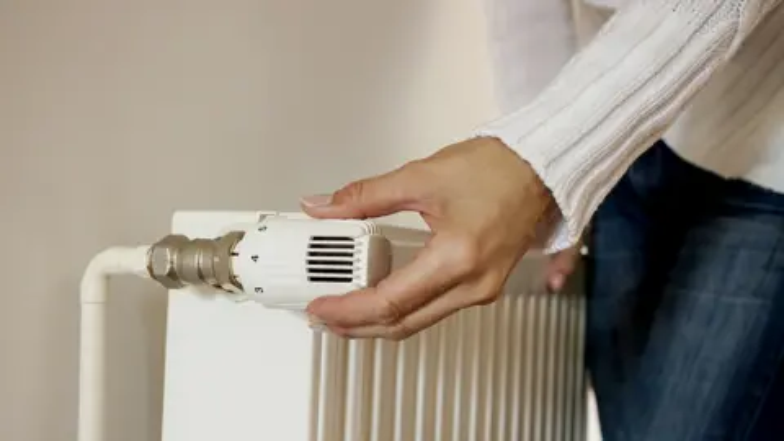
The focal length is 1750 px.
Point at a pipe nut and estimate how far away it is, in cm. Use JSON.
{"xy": [165, 260], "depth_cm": 103.8}
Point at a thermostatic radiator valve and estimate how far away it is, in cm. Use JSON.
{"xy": [278, 260], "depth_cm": 96.2}
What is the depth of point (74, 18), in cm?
114.8
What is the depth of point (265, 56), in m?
1.289
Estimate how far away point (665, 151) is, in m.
1.238
